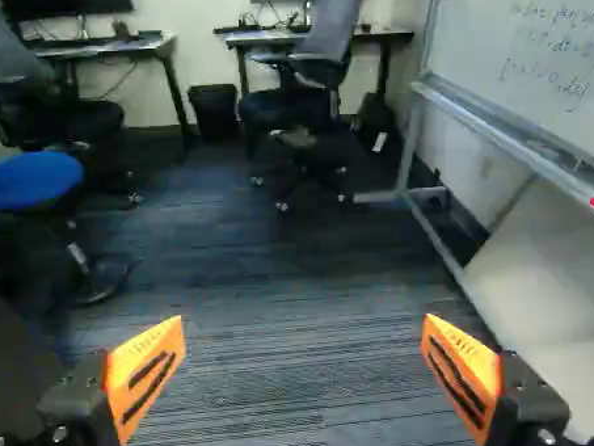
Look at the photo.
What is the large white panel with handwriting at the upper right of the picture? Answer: a whiteboard
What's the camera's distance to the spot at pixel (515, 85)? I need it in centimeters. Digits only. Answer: 91.8
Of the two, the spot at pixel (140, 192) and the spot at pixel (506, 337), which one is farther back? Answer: spot at pixel (140, 192)
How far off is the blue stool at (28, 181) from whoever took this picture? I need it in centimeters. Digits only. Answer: 104.0
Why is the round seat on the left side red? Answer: The round seat on the left is blue, not red.
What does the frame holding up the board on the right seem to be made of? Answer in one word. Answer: metal
